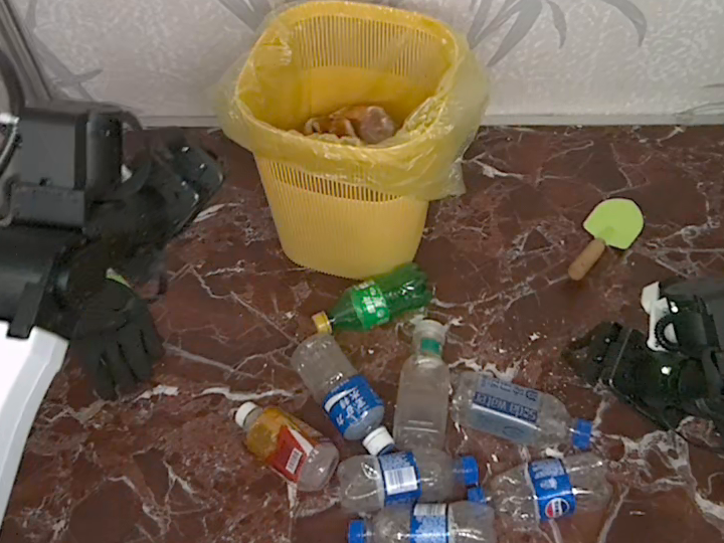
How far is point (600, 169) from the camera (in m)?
1.19
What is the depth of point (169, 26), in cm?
113.8
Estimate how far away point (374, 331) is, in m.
0.98
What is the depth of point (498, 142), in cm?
122.6
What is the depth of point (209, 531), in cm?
82.9
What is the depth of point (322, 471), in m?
0.84
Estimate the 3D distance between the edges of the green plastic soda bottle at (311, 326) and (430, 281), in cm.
16.9
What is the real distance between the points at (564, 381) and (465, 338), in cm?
13.8
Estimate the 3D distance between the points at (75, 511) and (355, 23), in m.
0.68
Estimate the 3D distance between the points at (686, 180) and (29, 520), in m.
1.02
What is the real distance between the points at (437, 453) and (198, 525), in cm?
28.2
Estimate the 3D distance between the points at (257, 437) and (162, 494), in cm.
12.9
